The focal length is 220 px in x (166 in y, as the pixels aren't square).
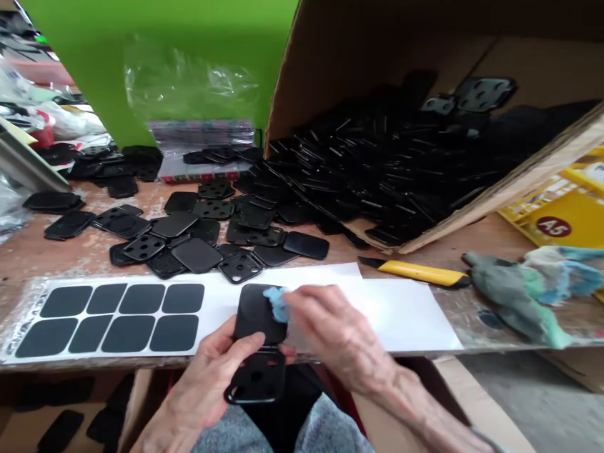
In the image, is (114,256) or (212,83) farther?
(212,83)

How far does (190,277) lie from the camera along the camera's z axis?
319 millimetres

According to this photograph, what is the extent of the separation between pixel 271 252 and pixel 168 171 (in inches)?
13.84

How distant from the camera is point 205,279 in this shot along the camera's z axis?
1.057 feet

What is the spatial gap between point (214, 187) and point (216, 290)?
304 mm

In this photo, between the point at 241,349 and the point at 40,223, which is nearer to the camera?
the point at 241,349

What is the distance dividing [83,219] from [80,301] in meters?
0.215

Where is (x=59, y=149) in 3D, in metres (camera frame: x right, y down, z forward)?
(-0.607, -0.259, 0.494)

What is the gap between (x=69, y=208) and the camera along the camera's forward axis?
395mm

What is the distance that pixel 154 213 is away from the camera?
1.378 ft

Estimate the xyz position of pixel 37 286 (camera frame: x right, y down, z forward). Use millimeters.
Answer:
(-385, 117, 267)

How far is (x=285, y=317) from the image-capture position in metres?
0.246

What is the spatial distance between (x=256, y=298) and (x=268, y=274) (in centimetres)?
9.9

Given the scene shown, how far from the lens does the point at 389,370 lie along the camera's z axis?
0.660 ft

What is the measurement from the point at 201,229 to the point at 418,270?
381 millimetres

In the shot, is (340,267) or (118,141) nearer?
(340,267)

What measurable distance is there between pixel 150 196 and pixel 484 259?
0.674 metres

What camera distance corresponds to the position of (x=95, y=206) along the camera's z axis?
16.29 inches

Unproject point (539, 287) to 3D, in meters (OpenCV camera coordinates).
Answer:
(0.365, 0.128, 0.403)

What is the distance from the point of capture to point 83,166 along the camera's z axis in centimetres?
48.5

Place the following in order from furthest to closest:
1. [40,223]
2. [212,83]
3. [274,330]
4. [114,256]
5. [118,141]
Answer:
[118,141] → [212,83] → [40,223] → [114,256] → [274,330]

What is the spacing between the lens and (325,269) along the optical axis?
368 mm

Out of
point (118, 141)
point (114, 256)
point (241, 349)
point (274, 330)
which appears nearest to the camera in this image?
point (241, 349)
